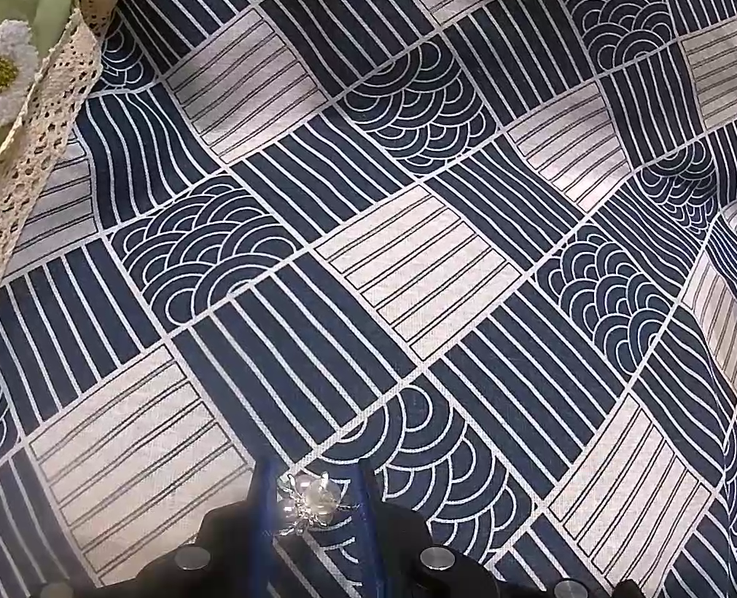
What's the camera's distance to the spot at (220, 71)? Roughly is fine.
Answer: Roughly 22 centimeters.
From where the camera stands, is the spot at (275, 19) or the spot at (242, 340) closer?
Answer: The spot at (242, 340) is nearer.
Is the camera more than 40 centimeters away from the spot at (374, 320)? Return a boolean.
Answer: False
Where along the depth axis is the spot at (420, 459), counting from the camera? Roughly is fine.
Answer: 16 centimeters.
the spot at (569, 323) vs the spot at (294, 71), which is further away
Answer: The spot at (294, 71) is deeper.
